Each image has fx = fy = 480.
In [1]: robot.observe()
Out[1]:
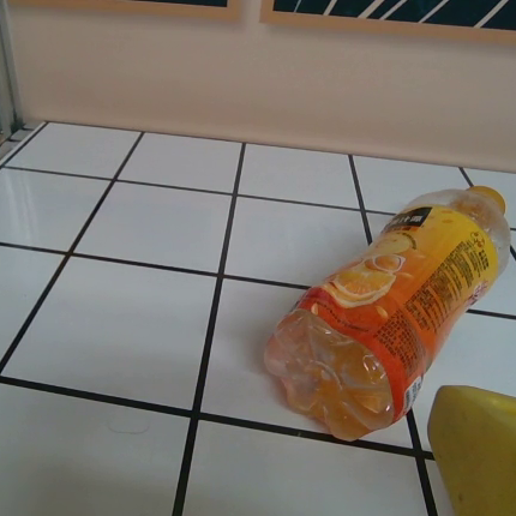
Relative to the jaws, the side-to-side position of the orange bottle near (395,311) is 8 cm right.
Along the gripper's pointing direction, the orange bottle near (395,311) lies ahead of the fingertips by 9 cm.
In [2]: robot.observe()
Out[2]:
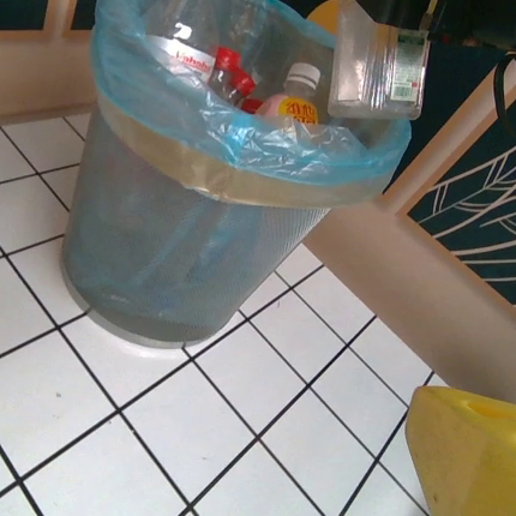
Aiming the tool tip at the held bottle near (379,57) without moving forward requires 13 cm right and 4 cm up.
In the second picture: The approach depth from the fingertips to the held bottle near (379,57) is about 28 cm.
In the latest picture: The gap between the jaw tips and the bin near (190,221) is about 27 cm.
